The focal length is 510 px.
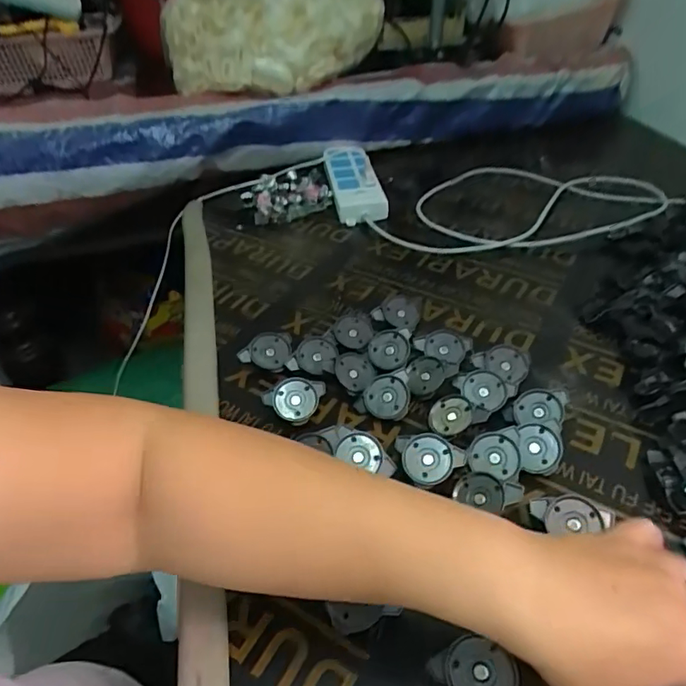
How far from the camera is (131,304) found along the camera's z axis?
4.317 ft

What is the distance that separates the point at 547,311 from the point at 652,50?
102.4cm

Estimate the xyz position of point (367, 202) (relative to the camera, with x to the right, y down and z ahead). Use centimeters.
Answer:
(3.8, -21.8, 79.2)

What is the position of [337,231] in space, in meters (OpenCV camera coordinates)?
(-0.008, -0.170, 0.775)

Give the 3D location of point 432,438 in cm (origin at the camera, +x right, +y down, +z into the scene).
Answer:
(7.8, 8.3, 44.3)

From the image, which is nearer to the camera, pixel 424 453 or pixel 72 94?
pixel 424 453

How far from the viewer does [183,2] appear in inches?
32.09

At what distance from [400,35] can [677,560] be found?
3.896 feet

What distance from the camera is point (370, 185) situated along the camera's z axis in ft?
2.666

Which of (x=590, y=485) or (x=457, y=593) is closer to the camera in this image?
(x=457, y=593)

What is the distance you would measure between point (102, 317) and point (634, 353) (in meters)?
1.212

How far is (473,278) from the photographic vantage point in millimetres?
669

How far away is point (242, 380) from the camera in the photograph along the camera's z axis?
545mm

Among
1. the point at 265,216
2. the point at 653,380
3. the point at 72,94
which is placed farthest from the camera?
the point at 72,94

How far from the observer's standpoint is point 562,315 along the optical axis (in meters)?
0.604

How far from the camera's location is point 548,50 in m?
1.044

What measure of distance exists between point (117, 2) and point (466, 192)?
32.20 inches

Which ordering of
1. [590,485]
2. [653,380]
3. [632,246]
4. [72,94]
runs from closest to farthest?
[590,485] < [653,380] < [632,246] < [72,94]

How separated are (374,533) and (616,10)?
1.179m

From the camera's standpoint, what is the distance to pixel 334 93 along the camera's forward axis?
876mm

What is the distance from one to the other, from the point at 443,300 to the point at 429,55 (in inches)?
26.93

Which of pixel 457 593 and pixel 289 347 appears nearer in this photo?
pixel 457 593

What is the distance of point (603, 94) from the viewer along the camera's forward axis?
0.988 metres
